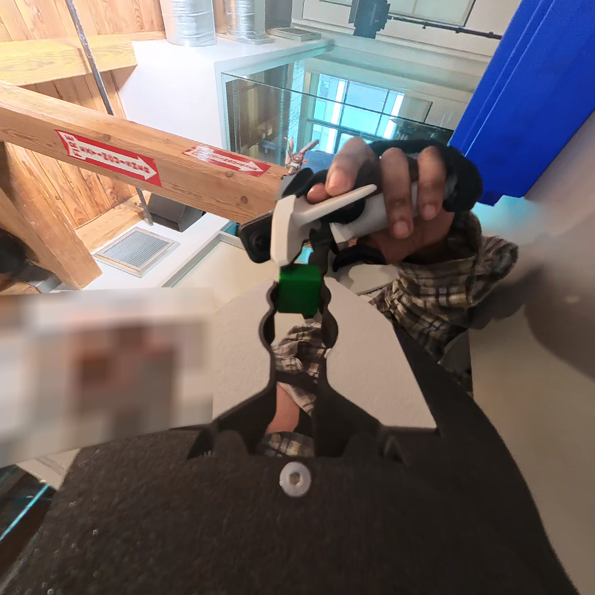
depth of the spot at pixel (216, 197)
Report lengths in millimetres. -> ~934 millimetres
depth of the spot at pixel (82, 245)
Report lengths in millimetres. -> ~2000 millimetres
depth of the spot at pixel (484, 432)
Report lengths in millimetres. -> ~61 millimetres
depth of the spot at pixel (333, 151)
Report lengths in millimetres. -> ~4646 millimetres
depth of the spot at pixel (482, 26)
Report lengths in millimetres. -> ~3285 millimetres
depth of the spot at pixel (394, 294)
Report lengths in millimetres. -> ~363 millimetres
